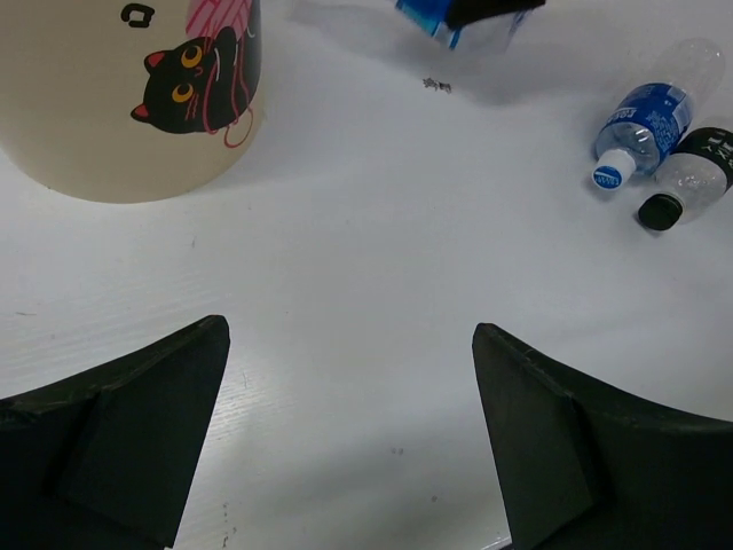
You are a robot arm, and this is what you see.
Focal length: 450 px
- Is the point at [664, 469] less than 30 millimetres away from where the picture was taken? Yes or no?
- no
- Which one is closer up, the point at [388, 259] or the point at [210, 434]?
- the point at [210, 434]
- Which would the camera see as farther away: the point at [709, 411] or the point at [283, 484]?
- the point at [709, 411]
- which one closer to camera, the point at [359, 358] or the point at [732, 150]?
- the point at [359, 358]
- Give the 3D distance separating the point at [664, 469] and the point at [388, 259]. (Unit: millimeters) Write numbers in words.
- three hundred nine millimetres
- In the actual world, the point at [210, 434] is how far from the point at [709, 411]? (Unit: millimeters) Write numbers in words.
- three hundred ninety-nine millimetres
